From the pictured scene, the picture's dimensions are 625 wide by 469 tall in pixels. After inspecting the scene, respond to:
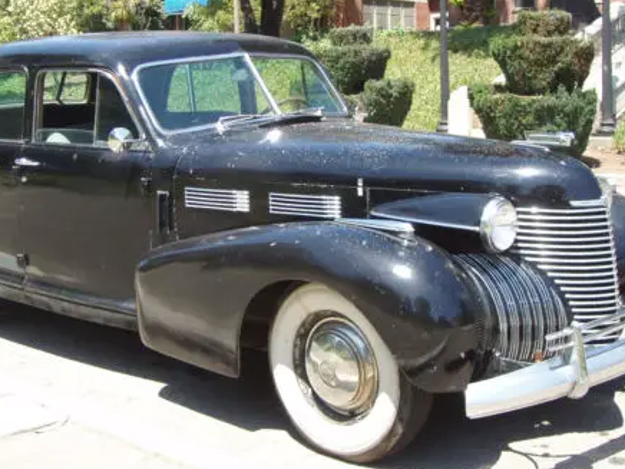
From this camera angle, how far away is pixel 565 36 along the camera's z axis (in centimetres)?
1742

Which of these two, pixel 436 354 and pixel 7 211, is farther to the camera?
pixel 7 211

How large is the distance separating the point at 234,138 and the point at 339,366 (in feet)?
5.01

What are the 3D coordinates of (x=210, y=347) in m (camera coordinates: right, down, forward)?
(-0.49, 0.54, 4.88)

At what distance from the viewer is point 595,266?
4.70 m

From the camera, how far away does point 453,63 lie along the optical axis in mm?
25569

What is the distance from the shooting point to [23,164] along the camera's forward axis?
620 centimetres

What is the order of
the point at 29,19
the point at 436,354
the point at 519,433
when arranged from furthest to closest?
1. the point at 29,19
2. the point at 519,433
3. the point at 436,354

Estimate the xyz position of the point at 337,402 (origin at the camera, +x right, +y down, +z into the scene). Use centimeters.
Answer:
(11, 75, 458)

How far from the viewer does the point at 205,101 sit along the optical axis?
5.78 metres

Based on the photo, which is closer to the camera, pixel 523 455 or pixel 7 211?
pixel 523 455

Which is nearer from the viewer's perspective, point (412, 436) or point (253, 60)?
point (412, 436)

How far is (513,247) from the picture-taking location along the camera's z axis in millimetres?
4653

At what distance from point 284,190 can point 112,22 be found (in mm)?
44098

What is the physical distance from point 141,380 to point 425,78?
66.2 ft

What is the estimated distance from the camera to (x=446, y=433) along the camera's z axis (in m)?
4.90

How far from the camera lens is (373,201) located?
4.74 meters

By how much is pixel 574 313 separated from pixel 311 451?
1.35m

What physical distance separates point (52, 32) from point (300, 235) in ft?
154

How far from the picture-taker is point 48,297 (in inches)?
239

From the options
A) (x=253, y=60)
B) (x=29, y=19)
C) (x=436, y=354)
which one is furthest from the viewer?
(x=29, y=19)

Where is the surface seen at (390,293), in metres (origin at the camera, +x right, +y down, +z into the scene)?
(0.32, 0.24, 4.15)

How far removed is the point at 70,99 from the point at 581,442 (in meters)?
3.57
